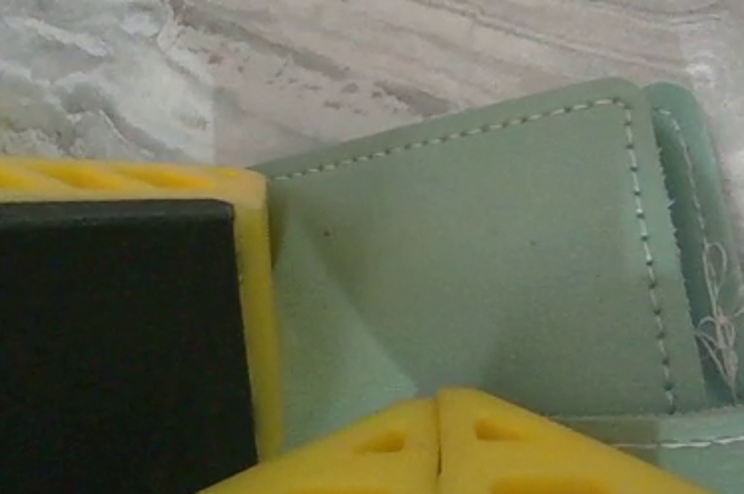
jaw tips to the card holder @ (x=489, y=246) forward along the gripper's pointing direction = 1.6 cm
